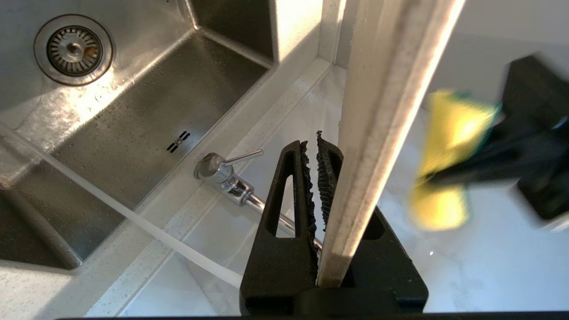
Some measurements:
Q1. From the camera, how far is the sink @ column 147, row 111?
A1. 556 mm.

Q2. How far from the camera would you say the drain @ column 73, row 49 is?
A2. 464 mm.

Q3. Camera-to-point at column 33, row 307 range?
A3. 379 mm.

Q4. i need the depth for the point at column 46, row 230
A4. 453 mm.

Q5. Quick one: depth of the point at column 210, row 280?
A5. 522 mm.

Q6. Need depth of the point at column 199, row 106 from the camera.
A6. 566 mm.

